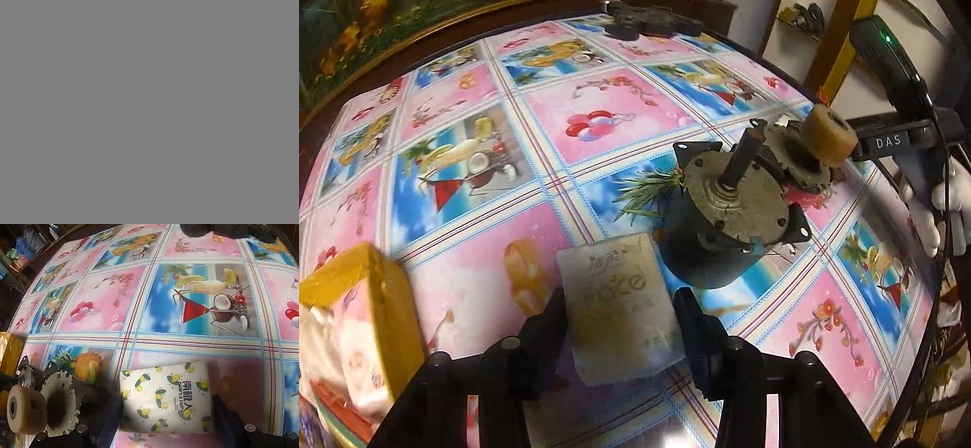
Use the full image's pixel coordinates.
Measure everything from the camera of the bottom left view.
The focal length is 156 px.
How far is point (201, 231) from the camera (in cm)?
20.8
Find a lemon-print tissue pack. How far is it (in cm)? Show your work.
Position in the image: (167, 398)
Edge pixels: (162, 366), (170, 433)
Size in the image = √((170 − 162)² + (433 − 366)²) = 67 px
True size ≈ 4.8 cm
Distance from the camera = focal length × true size ÷ size in the image = 156 × 4.8 ÷ 67 = 11.2 cm
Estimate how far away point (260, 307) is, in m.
0.138
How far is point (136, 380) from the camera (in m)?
0.113
